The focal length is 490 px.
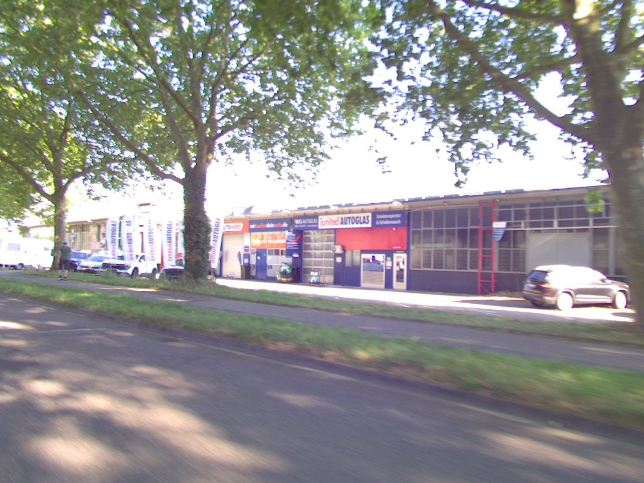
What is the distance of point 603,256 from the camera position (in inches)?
842

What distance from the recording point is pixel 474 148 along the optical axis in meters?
16.6

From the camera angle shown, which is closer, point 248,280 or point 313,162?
point 313,162

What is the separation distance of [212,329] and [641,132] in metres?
8.49

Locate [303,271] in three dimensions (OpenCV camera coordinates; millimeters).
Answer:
(-1319, 2164, 36533)

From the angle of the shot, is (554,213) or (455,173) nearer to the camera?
(455,173)

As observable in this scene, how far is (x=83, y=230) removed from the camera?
63092 mm

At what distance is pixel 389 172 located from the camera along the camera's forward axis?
12.8 meters

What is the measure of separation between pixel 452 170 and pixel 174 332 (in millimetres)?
10662

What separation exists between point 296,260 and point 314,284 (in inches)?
89.7

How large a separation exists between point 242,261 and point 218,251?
71.6 ft

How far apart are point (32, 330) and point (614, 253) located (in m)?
21.9

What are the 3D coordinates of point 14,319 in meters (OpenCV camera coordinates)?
(-8.78, 2.18, 14.96)

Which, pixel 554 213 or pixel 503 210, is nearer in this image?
pixel 554 213

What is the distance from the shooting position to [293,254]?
36.4m

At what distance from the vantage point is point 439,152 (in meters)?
15.4

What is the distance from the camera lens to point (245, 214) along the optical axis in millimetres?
71201

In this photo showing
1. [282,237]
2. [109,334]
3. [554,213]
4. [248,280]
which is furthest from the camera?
[248,280]

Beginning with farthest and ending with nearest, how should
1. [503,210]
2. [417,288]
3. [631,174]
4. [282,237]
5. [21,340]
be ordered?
[282,237], [417,288], [503,210], [21,340], [631,174]

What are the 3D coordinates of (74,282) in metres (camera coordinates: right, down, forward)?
(-14.17, 2.31, 29.63)

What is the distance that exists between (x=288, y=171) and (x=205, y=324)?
1231cm

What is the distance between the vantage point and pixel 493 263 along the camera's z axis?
24967 mm

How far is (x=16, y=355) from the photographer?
870 centimetres
